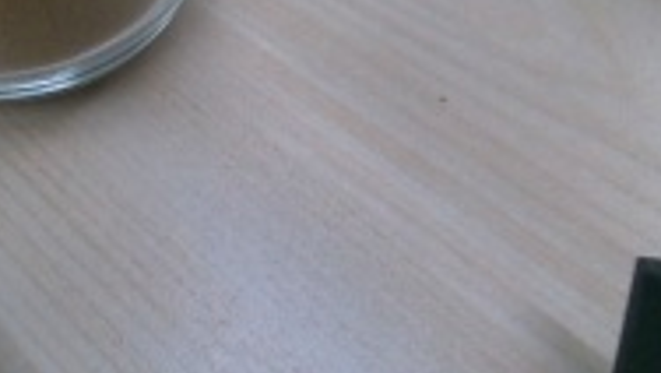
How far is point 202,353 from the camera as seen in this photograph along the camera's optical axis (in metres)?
0.133

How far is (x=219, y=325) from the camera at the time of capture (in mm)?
136

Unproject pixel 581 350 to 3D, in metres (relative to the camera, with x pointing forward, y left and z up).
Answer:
(0.147, -0.044, -0.029)

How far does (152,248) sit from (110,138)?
0.026m

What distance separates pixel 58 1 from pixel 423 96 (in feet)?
0.258

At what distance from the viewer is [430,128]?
0.544ft

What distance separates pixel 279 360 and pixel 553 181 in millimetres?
68

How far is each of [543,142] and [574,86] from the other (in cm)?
1.7

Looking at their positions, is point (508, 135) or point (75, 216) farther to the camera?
point (508, 135)

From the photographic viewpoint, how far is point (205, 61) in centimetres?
16.5

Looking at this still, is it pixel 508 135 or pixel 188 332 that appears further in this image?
pixel 508 135

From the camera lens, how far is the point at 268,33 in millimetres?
172

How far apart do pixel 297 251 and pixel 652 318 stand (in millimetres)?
65

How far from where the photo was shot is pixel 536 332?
0.482 feet

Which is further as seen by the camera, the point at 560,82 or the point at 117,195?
the point at 560,82

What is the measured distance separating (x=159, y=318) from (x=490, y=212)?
0.222 feet

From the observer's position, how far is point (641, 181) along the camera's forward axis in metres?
0.168

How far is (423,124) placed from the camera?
16.6cm

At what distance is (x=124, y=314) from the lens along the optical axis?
0.134 m

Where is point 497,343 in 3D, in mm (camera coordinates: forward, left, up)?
(144, -29, -28)

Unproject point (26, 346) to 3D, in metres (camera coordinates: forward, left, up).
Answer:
(0.127, 0.054, -0.028)
